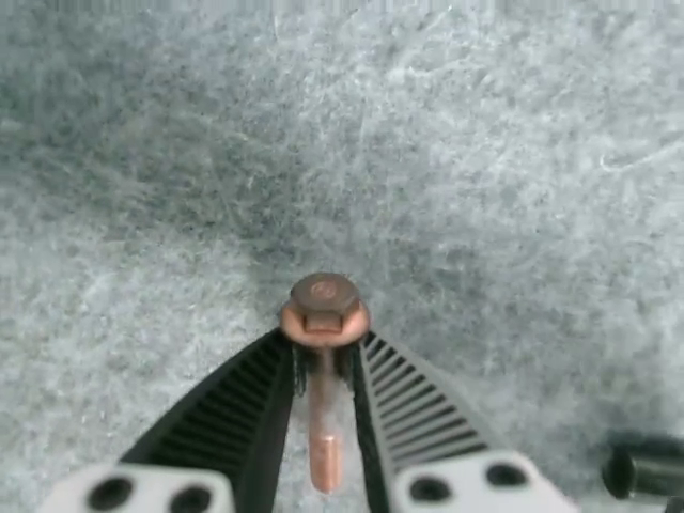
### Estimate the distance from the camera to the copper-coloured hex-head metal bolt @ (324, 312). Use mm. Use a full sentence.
The camera depth at the copper-coloured hex-head metal bolt @ (324, 312) is 107mm.

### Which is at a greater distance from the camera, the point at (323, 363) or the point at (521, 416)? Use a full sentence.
Comparing the point at (521, 416) and the point at (323, 363), the more distant object is the point at (521, 416).

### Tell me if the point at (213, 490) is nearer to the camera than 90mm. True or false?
true

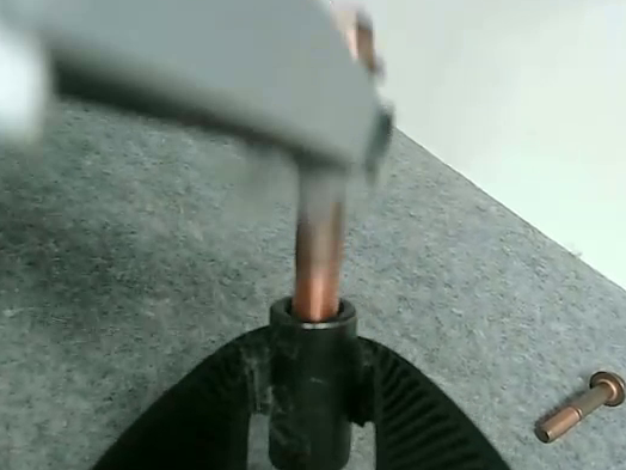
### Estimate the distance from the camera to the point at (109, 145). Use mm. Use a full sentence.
The camera depth at the point at (109, 145) is 361mm.

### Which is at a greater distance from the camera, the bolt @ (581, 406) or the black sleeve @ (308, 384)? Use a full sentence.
Comparing the black sleeve @ (308, 384) and the bolt @ (581, 406), the more distant object is the bolt.

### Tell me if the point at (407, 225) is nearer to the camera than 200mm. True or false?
false

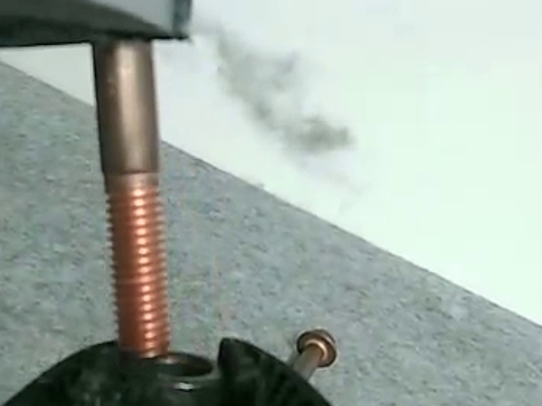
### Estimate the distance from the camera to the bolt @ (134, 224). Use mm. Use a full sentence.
The camera depth at the bolt @ (134, 224) is 121mm.

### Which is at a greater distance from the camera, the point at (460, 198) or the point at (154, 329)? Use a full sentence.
Comparing the point at (154, 329) and the point at (460, 198), the more distant object is the point at (460, 198).

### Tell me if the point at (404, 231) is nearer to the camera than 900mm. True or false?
true

